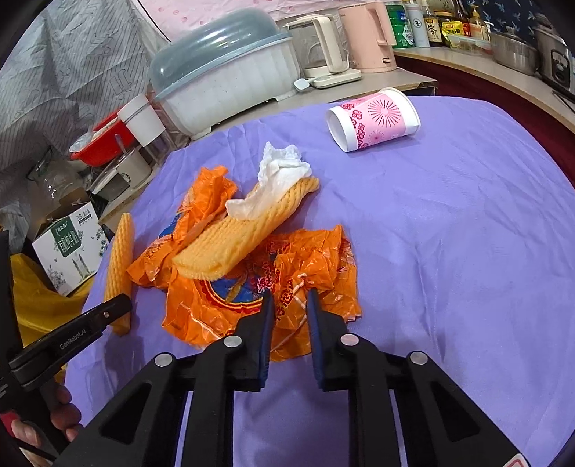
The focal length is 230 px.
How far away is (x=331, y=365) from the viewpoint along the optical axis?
0.218ft

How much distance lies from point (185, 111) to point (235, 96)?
0.133m

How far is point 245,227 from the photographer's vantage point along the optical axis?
0.150m

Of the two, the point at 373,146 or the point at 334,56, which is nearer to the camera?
the point at 373,146

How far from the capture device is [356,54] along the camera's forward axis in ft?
1.688

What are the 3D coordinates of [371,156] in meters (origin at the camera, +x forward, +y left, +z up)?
(0.213, -0.085, 0.079)

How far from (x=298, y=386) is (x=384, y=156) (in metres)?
0.213

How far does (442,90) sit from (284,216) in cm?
70.8

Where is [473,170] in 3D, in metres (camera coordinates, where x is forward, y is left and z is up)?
(0.159, -0.179, 0.063)

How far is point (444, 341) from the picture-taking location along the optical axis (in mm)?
94

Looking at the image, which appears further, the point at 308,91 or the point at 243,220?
the point at 308,91

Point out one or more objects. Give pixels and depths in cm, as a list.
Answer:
- crumpled white tissue (278, 178): 19.0 cm
- orange plastic bag (252, 284): 14.4 cm
- pink paper cup (373, 117): 19.2 cm

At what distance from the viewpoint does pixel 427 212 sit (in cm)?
15.1

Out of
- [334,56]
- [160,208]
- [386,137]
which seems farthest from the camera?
[334,56]

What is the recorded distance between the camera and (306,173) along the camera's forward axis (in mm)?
184

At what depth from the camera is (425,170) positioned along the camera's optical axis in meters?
0.178

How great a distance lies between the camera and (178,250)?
180mm

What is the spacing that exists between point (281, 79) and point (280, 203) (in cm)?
49.5
